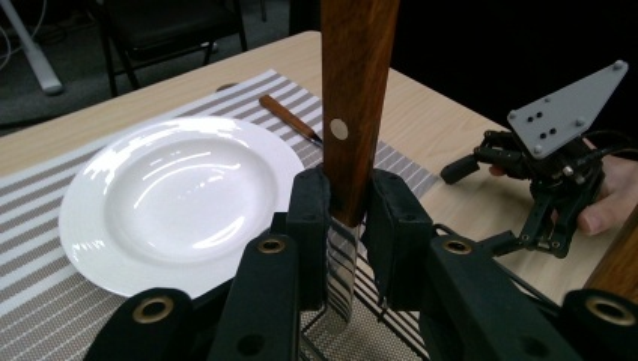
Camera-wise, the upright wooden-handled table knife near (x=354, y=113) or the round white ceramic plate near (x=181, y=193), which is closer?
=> upright wooden-handled table knife
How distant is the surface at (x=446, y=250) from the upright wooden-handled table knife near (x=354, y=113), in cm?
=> 3.8
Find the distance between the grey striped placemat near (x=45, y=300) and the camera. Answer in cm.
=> 25.2
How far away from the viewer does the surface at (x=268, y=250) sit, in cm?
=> 6.9
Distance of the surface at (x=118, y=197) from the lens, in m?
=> 0.298
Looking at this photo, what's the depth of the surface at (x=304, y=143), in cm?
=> 39.6
